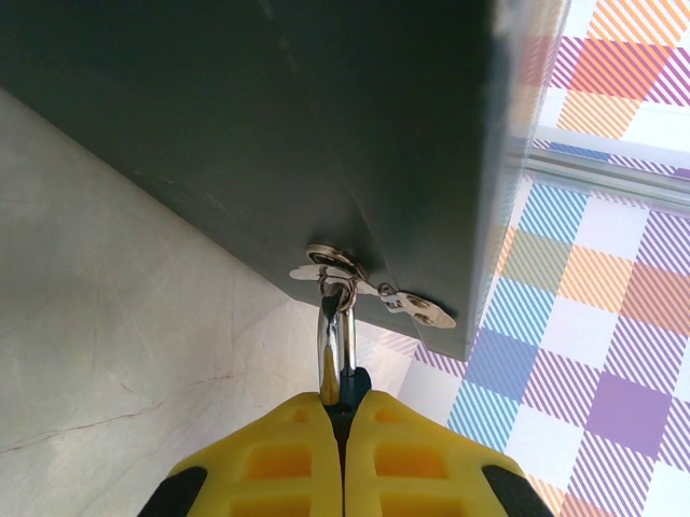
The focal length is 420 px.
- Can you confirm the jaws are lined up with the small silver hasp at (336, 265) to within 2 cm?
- nope
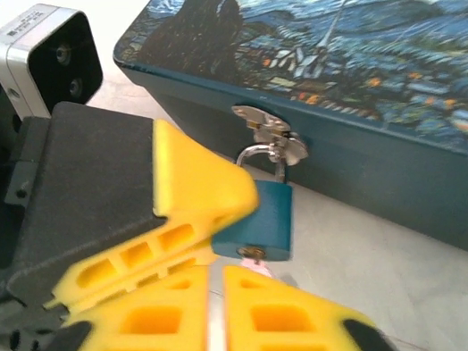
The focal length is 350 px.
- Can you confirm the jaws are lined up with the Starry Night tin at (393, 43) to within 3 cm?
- nope
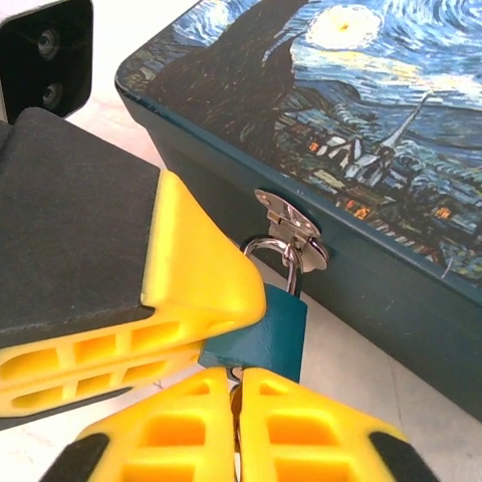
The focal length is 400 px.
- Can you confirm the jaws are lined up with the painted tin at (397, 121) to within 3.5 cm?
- nope
